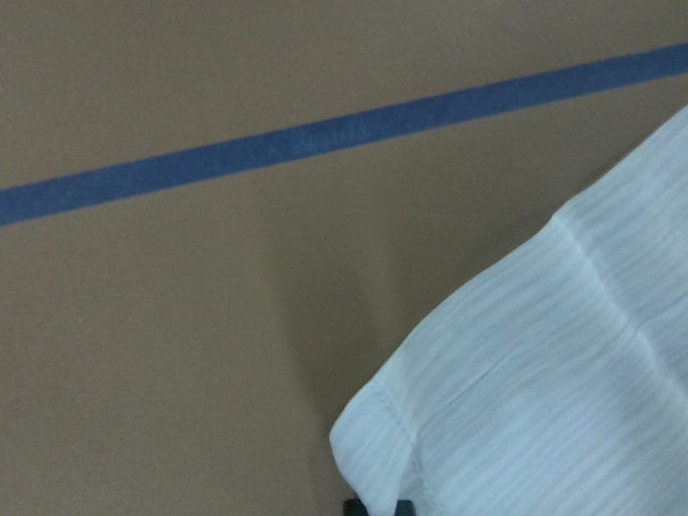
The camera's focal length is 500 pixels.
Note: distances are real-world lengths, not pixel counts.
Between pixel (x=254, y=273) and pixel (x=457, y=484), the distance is 10 centimetres.
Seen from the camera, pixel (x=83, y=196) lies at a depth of 17 centimetres.
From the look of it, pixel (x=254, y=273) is 17 centimetres from the camera.
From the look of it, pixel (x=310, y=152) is 17 centimetres from the camera.
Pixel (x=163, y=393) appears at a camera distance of 16 centimetres.
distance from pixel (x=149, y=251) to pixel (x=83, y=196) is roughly 3 centimetres
